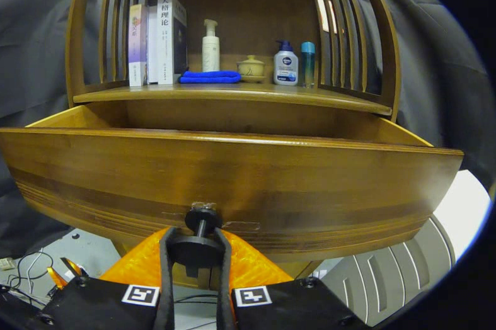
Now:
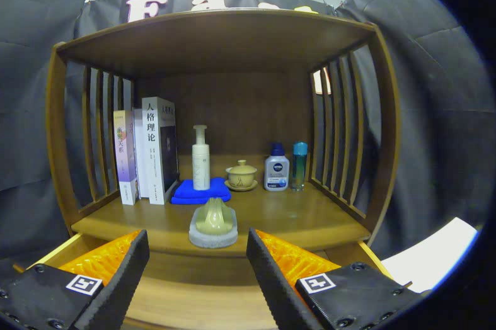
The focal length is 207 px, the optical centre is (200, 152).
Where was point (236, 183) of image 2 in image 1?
[245, 72]
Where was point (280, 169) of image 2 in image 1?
[289, 63]
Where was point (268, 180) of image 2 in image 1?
[277, 73]
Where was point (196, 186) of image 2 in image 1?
[205, 70]
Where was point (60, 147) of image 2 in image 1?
[80, 23]
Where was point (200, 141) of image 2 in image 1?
[210, 33]
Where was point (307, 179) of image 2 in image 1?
[317, 82]
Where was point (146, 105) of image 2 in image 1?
[161, 0]
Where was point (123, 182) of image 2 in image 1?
[132, 64]
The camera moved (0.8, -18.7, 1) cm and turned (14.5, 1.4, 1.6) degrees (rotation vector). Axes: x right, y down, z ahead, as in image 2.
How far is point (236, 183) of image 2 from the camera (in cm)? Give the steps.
Same point in image 1: (245, 72)
Lens distortion: too large to triangulate
Estimated depth ≈ 50.6 cm
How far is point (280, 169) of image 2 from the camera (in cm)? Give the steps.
Same point in image 1: (289, 63)
Lens distortion: too large to triangulate
Estimated depth ≈ 48.5 cm
